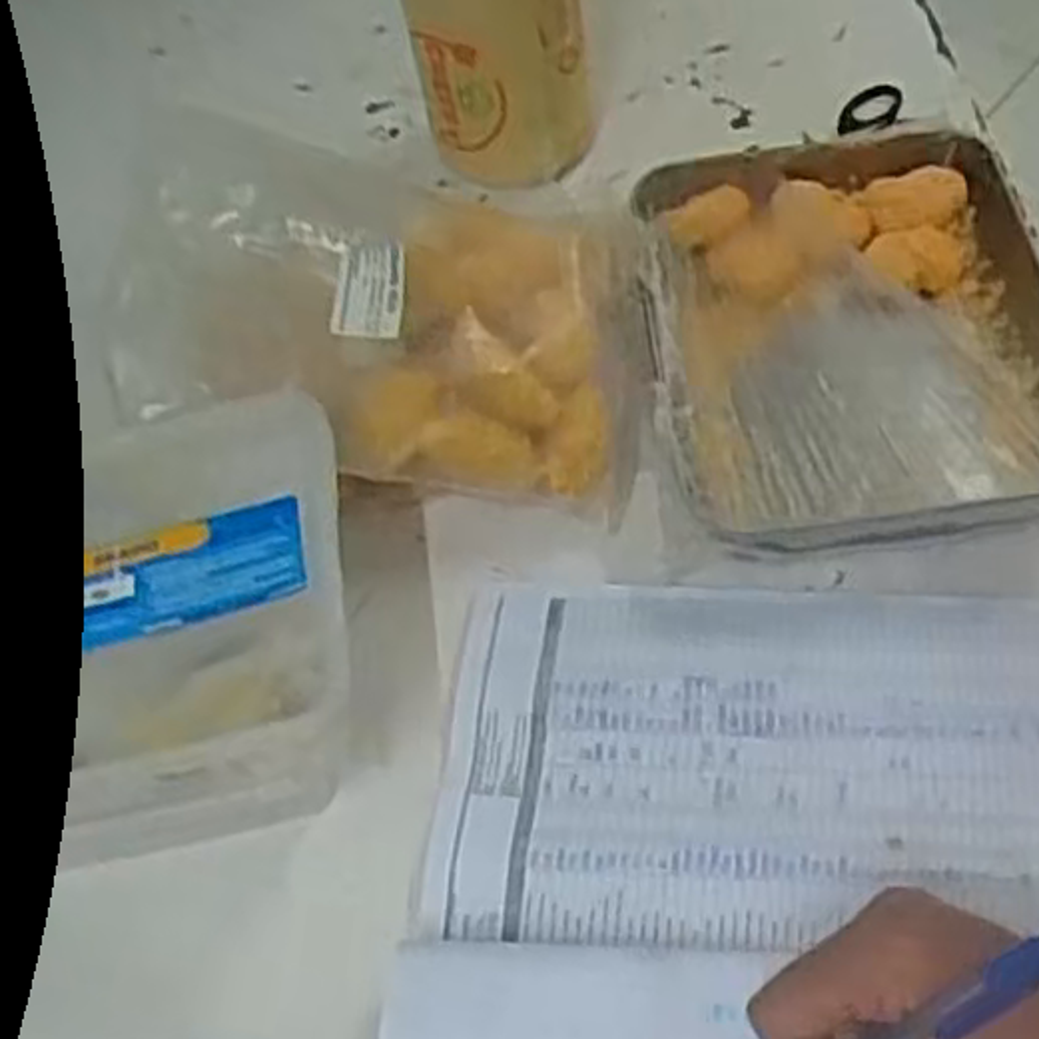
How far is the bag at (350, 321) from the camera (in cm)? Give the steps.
Opposite edges: (120, 267), (651, 399)
Physical size: about 26.5 cm
Apparent size = sqrt((651 - 120)^2 + (399 - 267)^2) = 547 px
Focal length: about 1360 px
Depth = focal length * physical size / apparent size = 1360 * 26.5 / 547 = 65.9 cm
